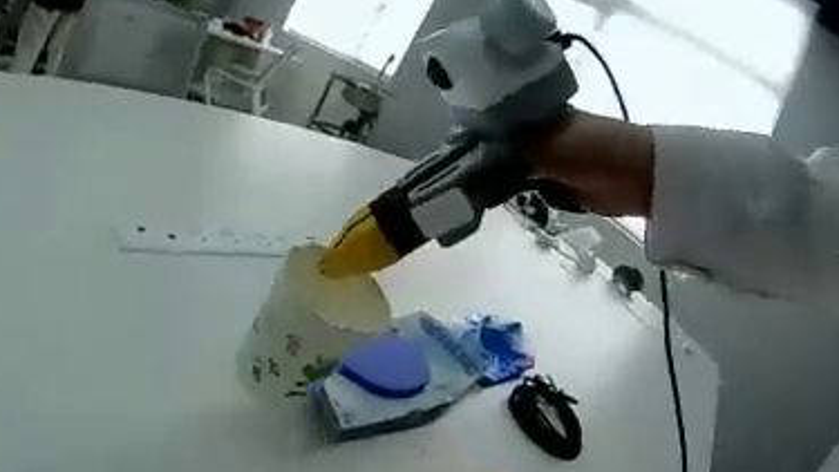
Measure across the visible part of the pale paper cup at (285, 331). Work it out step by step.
Actual span ≈ 9.4 cm
Edges: (237, 369), (356, 275)
Span in pixels = √((356 − 237)² + (369 − 275)²) = 152 px
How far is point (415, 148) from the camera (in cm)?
311.6
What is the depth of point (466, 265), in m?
0.835
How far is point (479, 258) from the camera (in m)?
0.908
